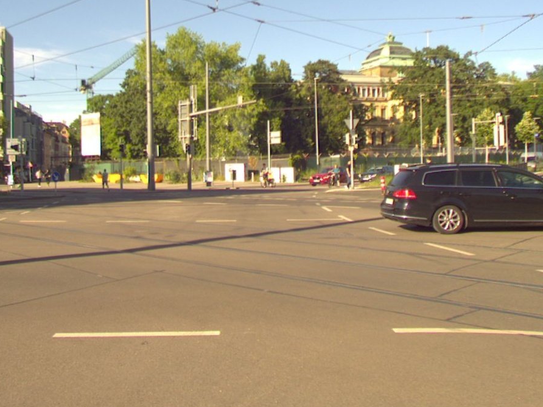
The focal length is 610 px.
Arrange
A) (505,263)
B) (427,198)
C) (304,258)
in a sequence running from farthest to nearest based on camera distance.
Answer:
(427,198), (304,258), (505,263)

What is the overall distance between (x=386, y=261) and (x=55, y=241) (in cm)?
733

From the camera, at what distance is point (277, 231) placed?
14.6m

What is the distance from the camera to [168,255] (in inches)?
430

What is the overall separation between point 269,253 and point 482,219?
16.2 feet

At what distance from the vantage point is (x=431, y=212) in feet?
42.9

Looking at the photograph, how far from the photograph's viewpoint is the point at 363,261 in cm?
985

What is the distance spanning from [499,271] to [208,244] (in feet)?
18.5

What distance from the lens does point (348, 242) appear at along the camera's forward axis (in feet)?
40.3

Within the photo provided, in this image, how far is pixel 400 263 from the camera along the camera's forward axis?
9.57 meters

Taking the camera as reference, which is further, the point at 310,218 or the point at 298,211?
the point at 298,211

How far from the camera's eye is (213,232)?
14.7 m

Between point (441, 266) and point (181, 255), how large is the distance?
14.2 ft

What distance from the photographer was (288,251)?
11.0m

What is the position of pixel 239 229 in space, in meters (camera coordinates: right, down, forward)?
(-0.82, 0.61, 15.21)

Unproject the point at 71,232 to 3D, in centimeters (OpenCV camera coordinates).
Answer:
(-518, 72, 1532)

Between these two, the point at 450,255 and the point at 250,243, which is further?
the point at 250,243

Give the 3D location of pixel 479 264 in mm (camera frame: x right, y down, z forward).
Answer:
(3006, 847, 9392)

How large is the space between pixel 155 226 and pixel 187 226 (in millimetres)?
867

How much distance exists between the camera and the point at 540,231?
13.6m

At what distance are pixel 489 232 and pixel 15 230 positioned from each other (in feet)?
38.5

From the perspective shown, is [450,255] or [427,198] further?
[427,198]

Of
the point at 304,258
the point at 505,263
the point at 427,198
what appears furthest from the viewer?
the point at 427,198
